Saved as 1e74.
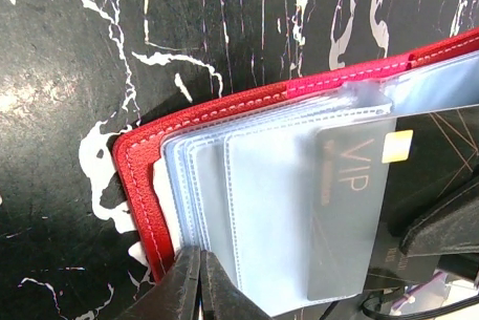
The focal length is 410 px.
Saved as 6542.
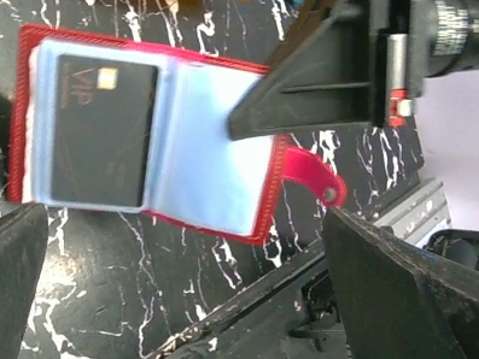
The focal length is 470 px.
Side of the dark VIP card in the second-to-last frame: right.
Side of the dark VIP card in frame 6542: left.
